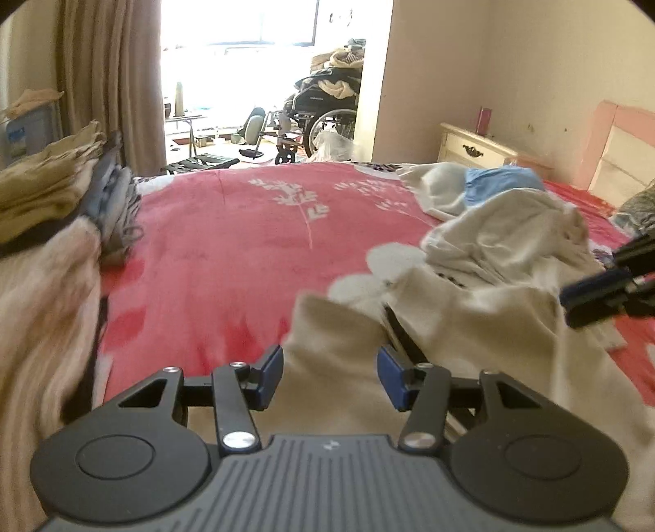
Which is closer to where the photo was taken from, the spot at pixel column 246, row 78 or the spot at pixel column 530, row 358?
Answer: The spot at pixel column 530, row 358.
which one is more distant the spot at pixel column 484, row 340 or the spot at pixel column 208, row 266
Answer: The spot at pixel column 208, row 266.
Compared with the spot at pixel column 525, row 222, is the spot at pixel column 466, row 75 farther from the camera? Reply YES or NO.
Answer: YES.
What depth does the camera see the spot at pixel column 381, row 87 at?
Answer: About 55.9 inches.
